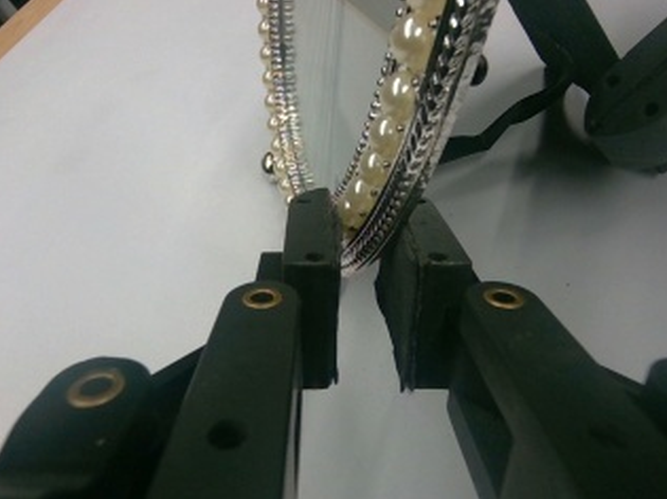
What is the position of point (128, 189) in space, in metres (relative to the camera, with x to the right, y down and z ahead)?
(-0.093, -0.027, 0.207)

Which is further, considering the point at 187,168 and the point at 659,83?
the point at 187,168

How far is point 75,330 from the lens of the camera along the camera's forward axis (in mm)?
171

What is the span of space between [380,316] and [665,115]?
0.292 feet

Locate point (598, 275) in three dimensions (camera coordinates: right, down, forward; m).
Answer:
(0.078, 0.008, 0.135)

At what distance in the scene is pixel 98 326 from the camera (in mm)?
169

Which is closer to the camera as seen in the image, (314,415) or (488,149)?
(314,415)

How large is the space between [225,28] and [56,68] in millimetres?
117

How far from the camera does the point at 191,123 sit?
0.730 feet

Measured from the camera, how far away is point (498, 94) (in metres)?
0.185

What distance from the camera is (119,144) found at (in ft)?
0.746

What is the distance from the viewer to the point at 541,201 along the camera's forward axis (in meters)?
0.153

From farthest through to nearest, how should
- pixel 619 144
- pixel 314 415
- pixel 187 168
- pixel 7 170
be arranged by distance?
pixel 7 170
pixel 187 168
pixel 314 415
pixel 619 144

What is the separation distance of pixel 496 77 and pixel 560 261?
0.089 meters

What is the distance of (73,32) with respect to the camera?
1.025 ft

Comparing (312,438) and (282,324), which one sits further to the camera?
(312,438)

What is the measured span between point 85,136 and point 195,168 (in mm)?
81

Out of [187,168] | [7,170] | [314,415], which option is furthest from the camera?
[7,170]

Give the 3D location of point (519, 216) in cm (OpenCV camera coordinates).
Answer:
(6.1, -1.1, 15.2)

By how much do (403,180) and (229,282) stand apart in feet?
0.315

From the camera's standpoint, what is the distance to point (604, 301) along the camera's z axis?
0.131 m

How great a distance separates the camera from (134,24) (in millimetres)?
297

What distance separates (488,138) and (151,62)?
200 mm
